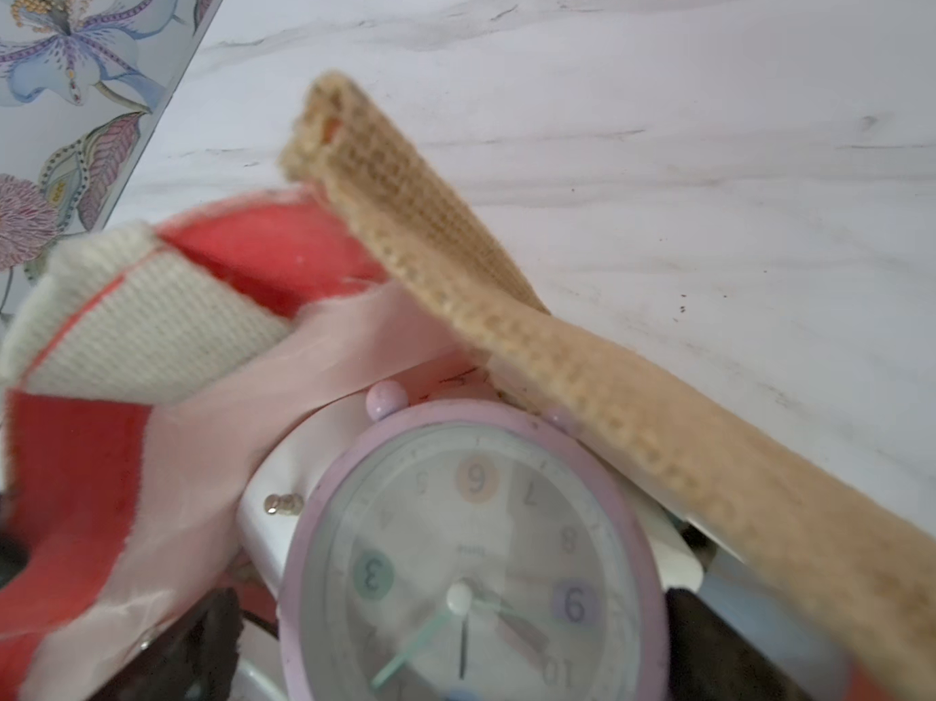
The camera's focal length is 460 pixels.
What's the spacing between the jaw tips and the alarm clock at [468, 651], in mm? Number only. 7
